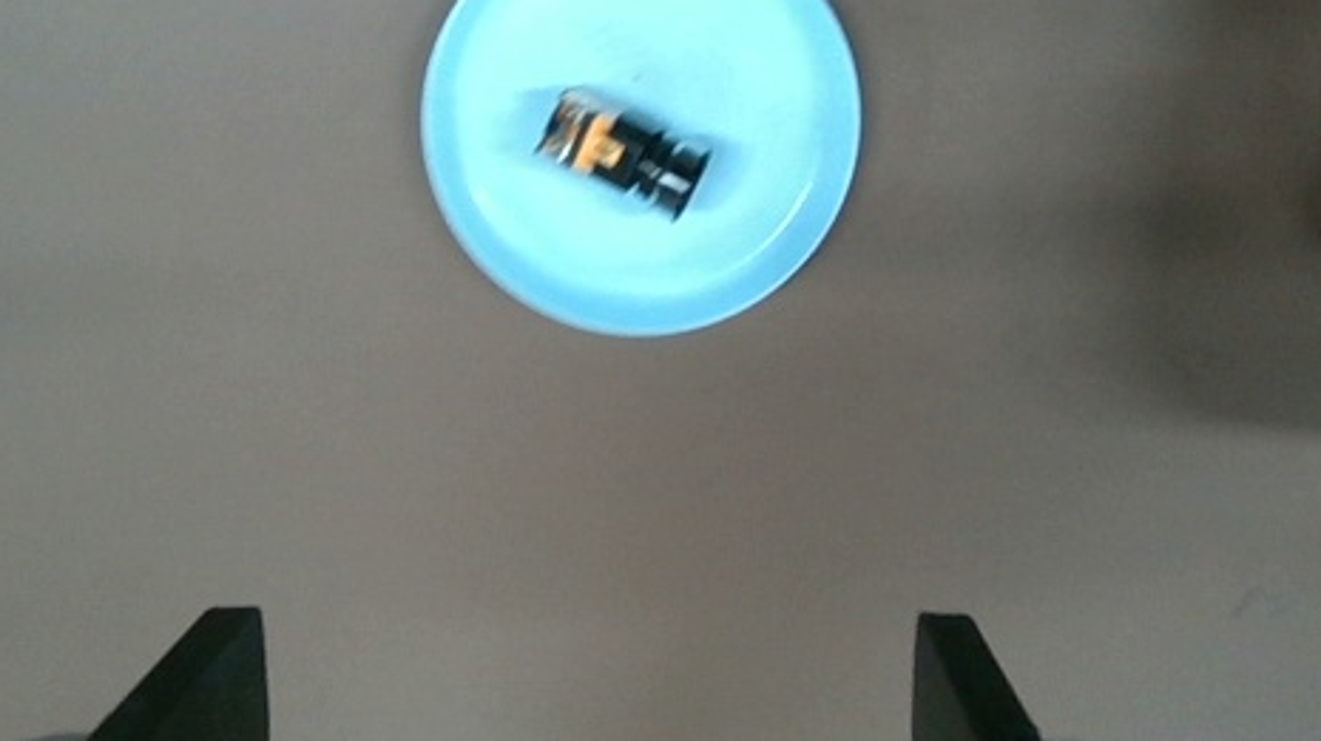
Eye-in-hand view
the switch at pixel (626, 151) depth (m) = 0.46
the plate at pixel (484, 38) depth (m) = 0.47
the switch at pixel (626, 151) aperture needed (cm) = 3
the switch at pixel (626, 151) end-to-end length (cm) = 7
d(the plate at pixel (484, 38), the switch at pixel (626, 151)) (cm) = 8
